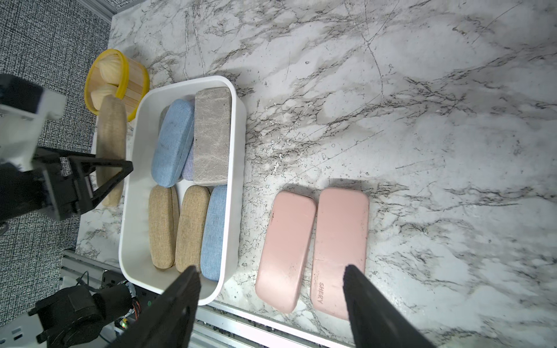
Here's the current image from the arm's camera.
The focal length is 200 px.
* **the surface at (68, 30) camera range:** 60.4cm
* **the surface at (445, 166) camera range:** 26.6cm
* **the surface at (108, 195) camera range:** 28.5cm
